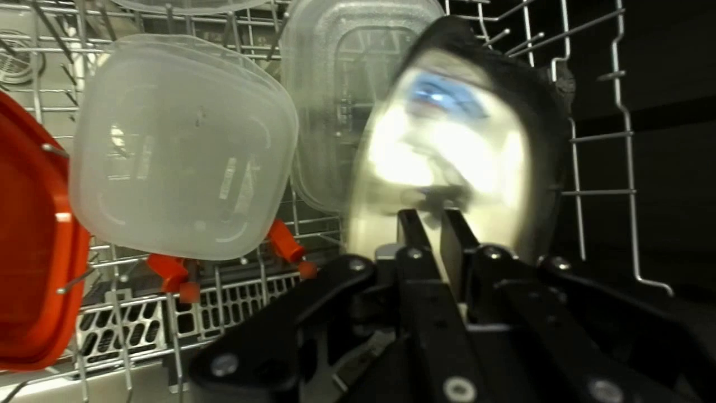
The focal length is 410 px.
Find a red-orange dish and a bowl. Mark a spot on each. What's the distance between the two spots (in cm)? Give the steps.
Red-orange dish: at (27, 240), depth: about 29.4 cm
Bowl: at (448, 145), depth: about 19.8 cm
Difference across the image: about 28.6 cm
Depth difference = 29.4 - 19.8 = 9.6 cm
Distance = sqrt(difference across the image^2 + depth difference^2) = sqrt(28.6^2 + 9.6^2) = 30.2 cm
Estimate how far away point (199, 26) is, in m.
0.36
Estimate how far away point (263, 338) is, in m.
0.09
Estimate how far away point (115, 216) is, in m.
0.28
